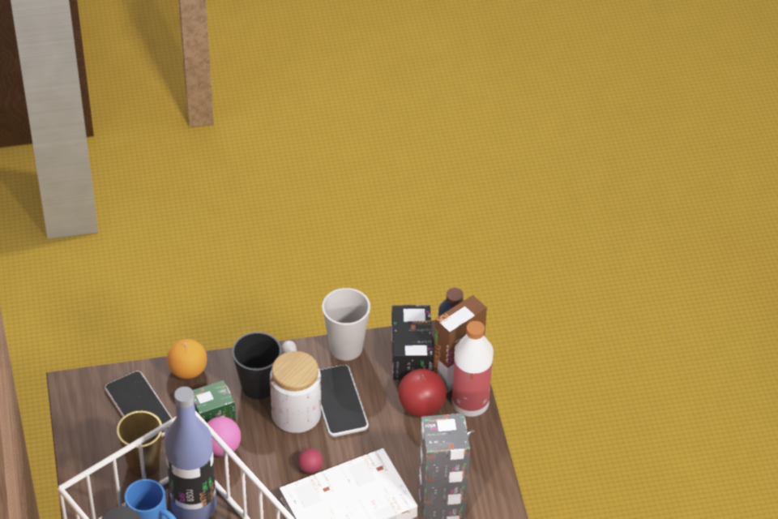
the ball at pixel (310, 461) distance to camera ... 363 cm
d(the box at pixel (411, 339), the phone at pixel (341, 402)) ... 16 cm
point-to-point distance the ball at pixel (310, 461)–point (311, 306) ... 153 cm
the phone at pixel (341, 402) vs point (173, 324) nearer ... The phone at pixel (341, 402)
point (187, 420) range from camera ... 342 cm
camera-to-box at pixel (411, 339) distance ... 378 cm
